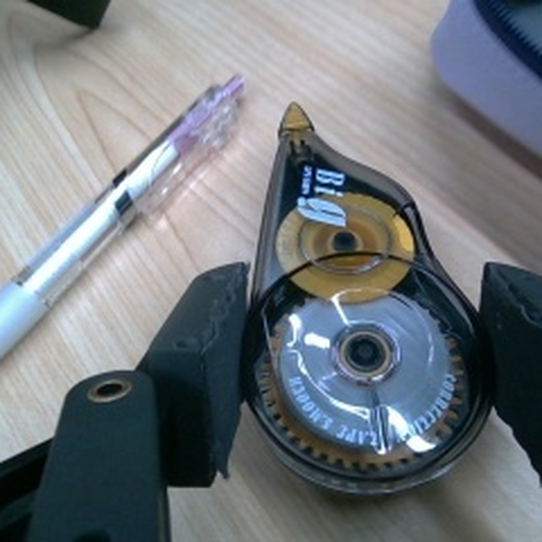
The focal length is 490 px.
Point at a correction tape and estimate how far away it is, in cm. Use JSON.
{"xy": [369, 366], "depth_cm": 8.6}
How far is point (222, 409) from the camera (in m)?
0.08
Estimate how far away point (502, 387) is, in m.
0.09
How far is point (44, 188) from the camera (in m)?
0.15
